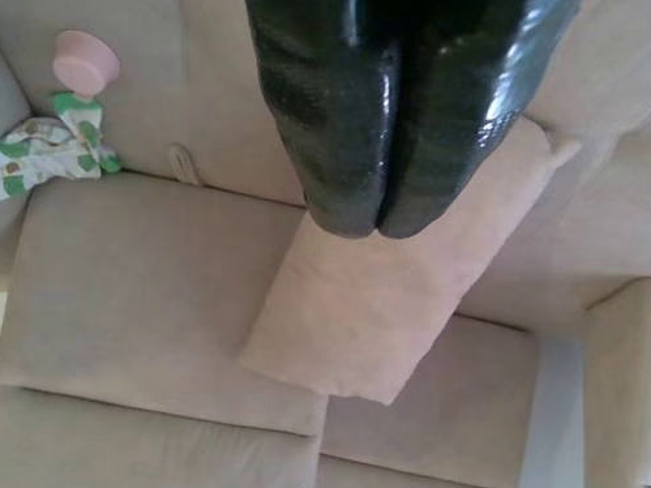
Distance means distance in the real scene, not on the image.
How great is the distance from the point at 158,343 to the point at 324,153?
0.905m

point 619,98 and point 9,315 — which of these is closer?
point 619,98

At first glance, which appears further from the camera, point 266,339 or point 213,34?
point 266,339

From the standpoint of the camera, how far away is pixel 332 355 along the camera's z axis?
82.1cm

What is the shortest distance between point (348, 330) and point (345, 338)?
0.054 ft

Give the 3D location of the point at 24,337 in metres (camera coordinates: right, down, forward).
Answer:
(-0.521, 0.162, 0.892)

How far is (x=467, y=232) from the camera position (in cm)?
69.7

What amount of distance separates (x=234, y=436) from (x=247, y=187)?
0.446m

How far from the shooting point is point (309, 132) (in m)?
0.066

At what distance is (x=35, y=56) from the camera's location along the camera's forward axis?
747mm

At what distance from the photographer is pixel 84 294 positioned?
90.4cm

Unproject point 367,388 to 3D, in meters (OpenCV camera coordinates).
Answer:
(0.072, 0.244, 0.867)

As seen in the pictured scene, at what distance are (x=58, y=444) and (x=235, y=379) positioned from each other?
319mm

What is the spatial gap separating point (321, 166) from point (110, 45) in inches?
29.13

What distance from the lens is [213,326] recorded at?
3.003 feet

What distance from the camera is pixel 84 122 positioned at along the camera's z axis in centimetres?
82.1

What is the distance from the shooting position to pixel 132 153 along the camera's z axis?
0.903 metres

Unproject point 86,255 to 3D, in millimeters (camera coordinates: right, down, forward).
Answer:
(-416, 20, 912)

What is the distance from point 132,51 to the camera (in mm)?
712

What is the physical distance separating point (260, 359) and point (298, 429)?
0.159 m
